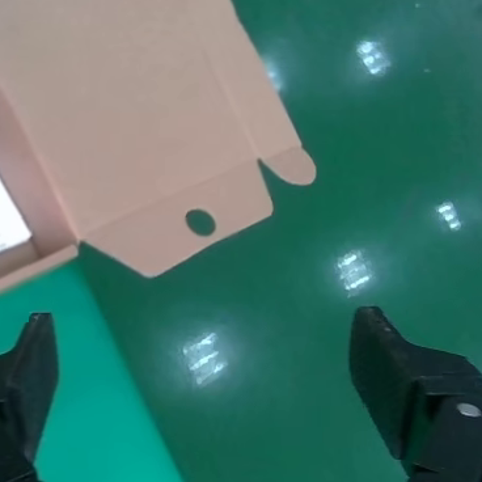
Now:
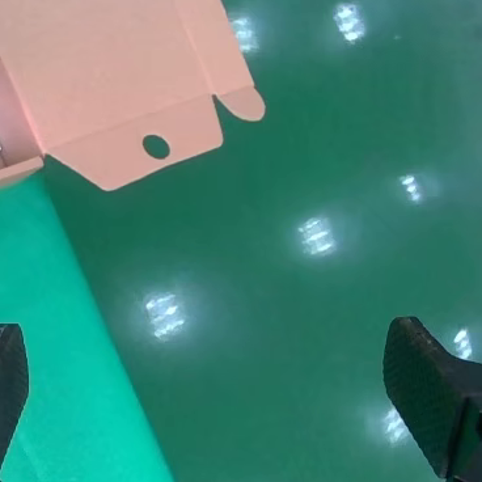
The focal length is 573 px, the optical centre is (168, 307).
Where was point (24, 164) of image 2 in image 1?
[58, 254]
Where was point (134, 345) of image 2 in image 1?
[185, 434]
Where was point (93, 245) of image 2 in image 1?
[135, 328]
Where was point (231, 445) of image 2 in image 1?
out of view
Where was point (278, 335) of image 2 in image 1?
[337, 405]
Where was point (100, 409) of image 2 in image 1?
out of view
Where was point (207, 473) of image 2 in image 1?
out of view
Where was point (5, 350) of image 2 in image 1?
on the gripper
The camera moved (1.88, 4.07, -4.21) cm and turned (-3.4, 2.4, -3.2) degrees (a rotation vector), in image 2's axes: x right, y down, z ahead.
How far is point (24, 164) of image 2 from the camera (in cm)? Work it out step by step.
Same point in image 1: (58, 254)
Lens distortion: small
Corrected for the turn = (58, 254) rotated by (3.4, -2.4, 3.2) degrees = (36, 212)
Shift in y = 212 - 164 = 48 px
Pixels from centre = 212 - 307 = -95 px
Depth = (focal length · move down - pixels from centre · move ahead) / shift = (573 · 4.07 - (-95) · (-4.21)) / 48 = (2332.11 - 399.95) / 48 = 1932.16 / 48 = 40.3 cm
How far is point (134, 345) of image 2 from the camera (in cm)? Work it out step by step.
Same point in image 1: (185, 434)
Lens distortion: small
Corrected for the turn = (185, 434) rotated by (3.4, -2.4, 3.2) degrees = (155, 399)
Shift in y = 399 - 345 = 54 px
Pixels from centre = 399 - 307 = 92 px
Depth = (focal length · move down - pixels from centre · move ahead) / shift = (573 · 4.07 - 92 · (-4.21)) / 54 = (2332.11 - (-387.32)) / 54 = 2719.43 / 54 = 50.4 cm
